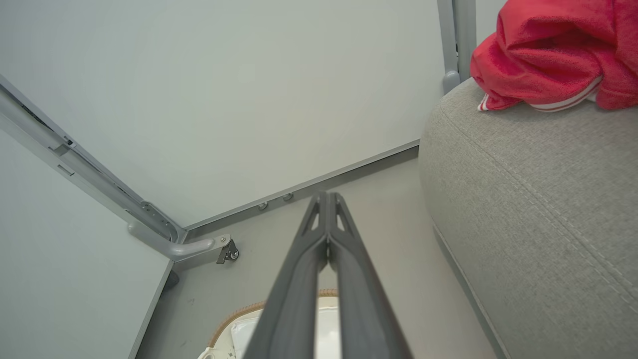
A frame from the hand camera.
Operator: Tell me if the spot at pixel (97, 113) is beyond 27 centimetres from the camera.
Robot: yes
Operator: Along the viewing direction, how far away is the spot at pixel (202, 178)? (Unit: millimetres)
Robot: 746 millimetres
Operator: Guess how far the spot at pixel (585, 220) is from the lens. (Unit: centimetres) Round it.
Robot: 17 centimetres
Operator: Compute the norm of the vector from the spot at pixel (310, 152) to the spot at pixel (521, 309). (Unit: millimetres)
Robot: 574 millimetres
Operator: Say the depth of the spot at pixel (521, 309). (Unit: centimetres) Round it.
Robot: 22 centimetres
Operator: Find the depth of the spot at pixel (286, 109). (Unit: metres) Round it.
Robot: 0.63 metres
